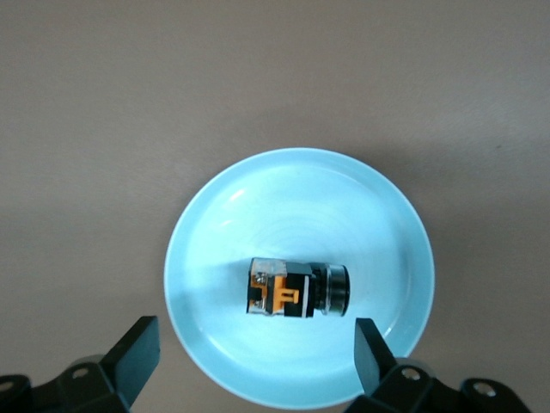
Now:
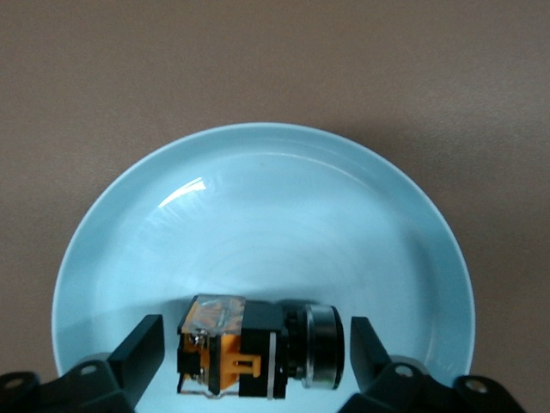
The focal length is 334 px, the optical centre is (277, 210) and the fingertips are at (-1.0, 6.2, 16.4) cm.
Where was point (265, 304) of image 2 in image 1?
[298, 264]
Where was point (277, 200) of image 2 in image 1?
[307, 197]
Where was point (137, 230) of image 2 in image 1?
[216, 214]
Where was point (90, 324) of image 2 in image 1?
[184, 275]
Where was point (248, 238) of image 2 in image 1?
[288, 221]
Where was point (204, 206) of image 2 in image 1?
[260, 199]
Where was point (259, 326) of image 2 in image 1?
[298, 272]
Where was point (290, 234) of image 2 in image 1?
[315, 219]
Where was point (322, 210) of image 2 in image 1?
[337, 204]
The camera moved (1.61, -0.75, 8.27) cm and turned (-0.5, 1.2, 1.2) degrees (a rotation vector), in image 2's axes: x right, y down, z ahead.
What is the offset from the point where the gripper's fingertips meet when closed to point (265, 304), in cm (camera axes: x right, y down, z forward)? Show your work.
In image 1: (298, 264)
Lens distortion: small
Without the rotation = (298, 264) rotated by (0.5, -1.2, -1.2) degrees = (292, 261)
Parallax in y = 261 − 304 = -43 px
Pixels from centre = 261 − 210 = 51 px
Depth = (focal length × move down − pixels from centre × move ahead) / parallax = (334 × (-0.75) − 51 × 8.27) / (-43) = (-250.5 − 421.77) / (-43) = -672.27 / (-43) = 15.6 cm
Right of the camera = (x − centre x) × depth / focal length = (265 − 277) × 15.6 / 334 = -0.6 cm
Down from the camera = (y − centre y) × depth / focal length = (304 − 210) × 15.6 / 334 = 4.4 cm
From the fingertips = (right, down, depth) − fingertips = (-0.6, 4.4, 15.6) − (-1.0, 6.2, 16.4) = (0.4, -1.8, -0.8) cm
Between the fingers? no
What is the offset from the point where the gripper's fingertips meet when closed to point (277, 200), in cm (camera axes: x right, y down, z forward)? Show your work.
In image 1: (307, 197)
Lens distortion: small
Without the rotation = (307, 197) rotated by (0.5, -1.2, -1.2) degrees = (300, 194)
Parallax in x = 300 − 277 = 23 px
Pixels from centre = 300 − 277 = 23 px
Depth = (focal length × move right − pixels from centre × move ahead) / parallax = (334 × 1.61 − 23 × 8.27) / 23 = (537.74 − 190.21) / 23 = 347.53 / 23 = 15.1 cm
Right of the camera = (x − centre x) × depth / focal length = (277 − 277) × 15.1 / 334 = 0.0 cm
Down from the camera = (y − centre y) × depth / focal length = (200 − 210) × 15.1 / 334 = -0.5 cm
From the fingertips = (right, down, depth) − fingertips = (0.0, -0.5, 15.1) − (-1.0, 6.2, 16.4) = (1.0, -6.7, -1.3) cm
Between the fingers? no
